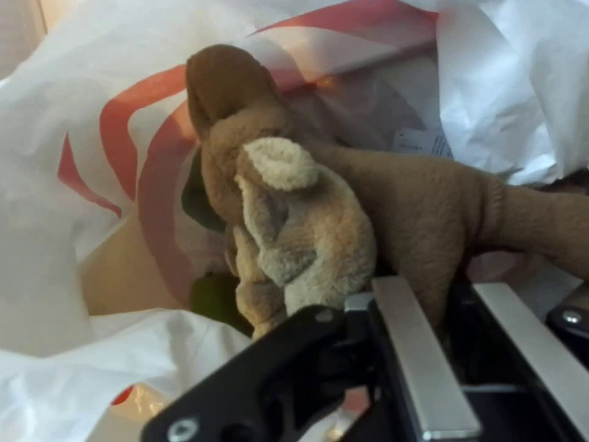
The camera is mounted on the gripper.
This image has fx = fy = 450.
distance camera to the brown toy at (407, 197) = 5.3 inches.
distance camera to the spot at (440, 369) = 3.4 inches.
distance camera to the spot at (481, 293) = 5.0 inches.
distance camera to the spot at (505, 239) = 5.5 inches.
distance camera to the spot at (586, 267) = 5.3 inches.
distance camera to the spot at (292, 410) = 4.0 inches.
